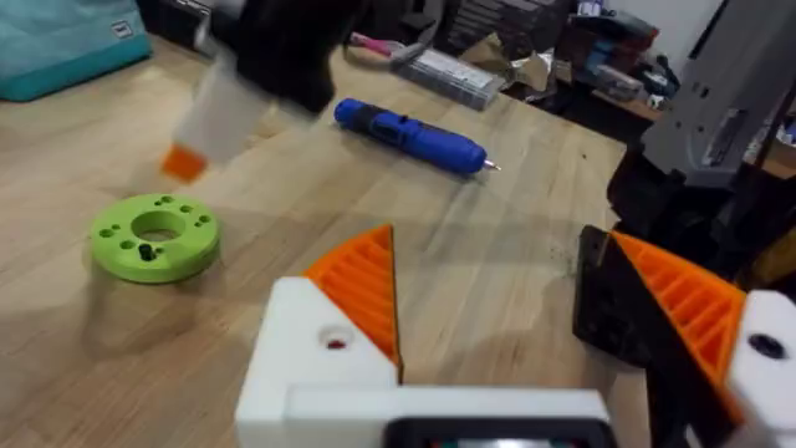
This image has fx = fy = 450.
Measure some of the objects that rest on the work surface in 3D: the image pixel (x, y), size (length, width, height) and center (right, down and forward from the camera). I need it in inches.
1. green plastic disc: [146, 238], [3.3, 3.2, 1.0], [-7.3, 0.5, 13.7] in

